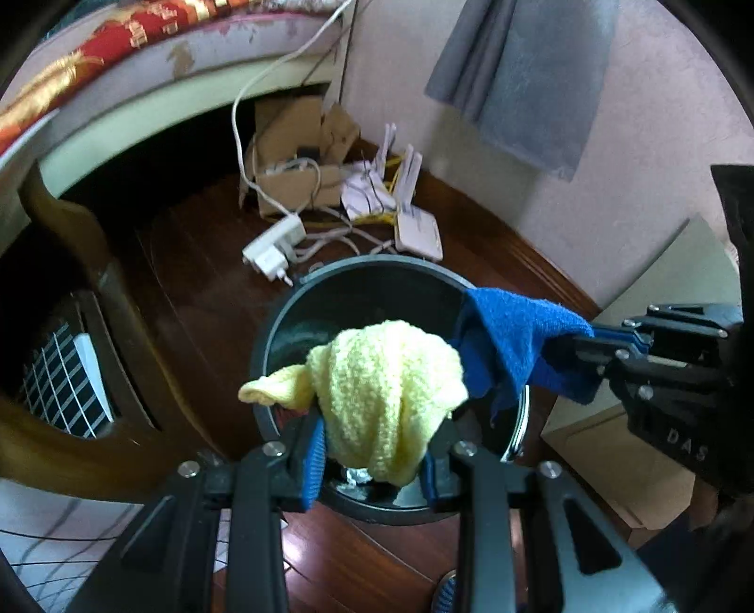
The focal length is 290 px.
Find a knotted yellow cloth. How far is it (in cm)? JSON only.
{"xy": [386, 384], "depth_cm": 8.5}
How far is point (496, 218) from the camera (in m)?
0.648
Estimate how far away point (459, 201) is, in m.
0.688
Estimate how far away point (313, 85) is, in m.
0.608
